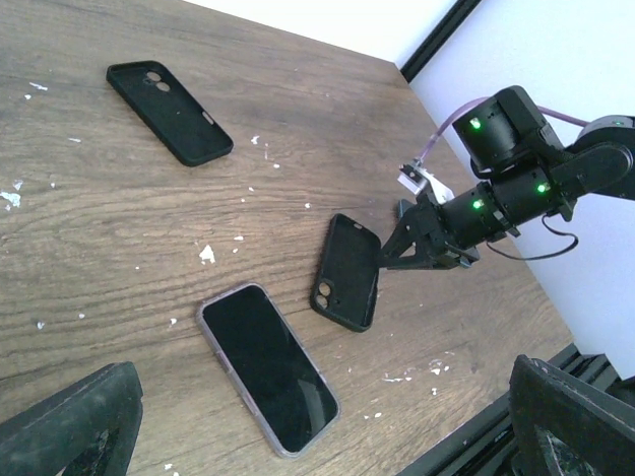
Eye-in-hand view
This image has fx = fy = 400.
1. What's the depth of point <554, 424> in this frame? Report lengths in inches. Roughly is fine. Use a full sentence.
Point <554, 424> lies at roughly 3 inches from the camera.
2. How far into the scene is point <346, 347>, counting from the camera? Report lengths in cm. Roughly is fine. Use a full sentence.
In camera coordinates, point <346, 347> has a depth of 42 centimeters.
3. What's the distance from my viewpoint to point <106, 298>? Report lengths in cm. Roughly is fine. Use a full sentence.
The distance between the lens and point <106, 298> is 32 centimeters.
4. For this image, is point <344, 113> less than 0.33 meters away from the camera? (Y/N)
N
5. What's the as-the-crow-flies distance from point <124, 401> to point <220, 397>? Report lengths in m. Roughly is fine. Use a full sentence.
The direct distance between point <124, 401> and point <220, 397> works out to 0.26 meters.
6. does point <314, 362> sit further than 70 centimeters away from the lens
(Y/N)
N
